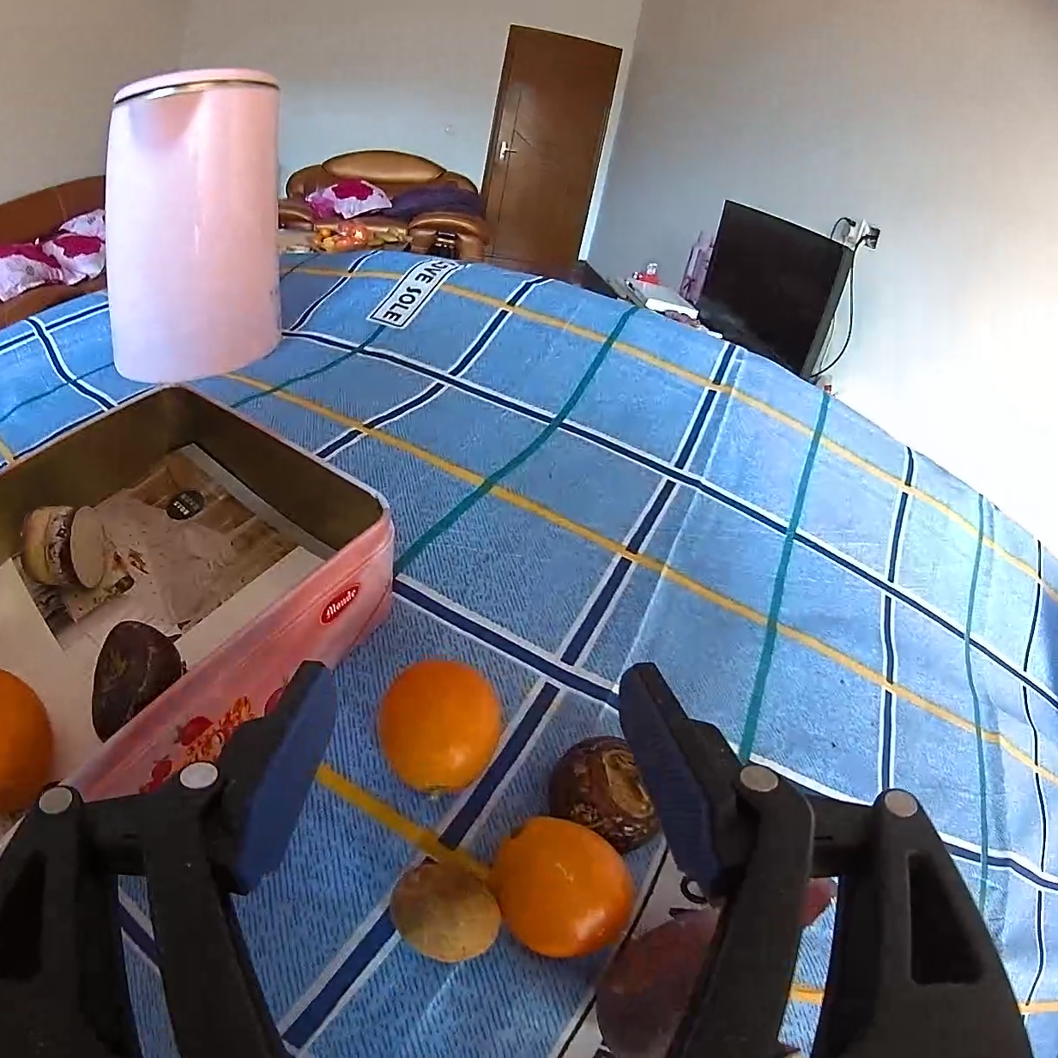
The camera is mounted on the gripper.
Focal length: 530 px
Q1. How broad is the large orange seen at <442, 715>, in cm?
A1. 3.4

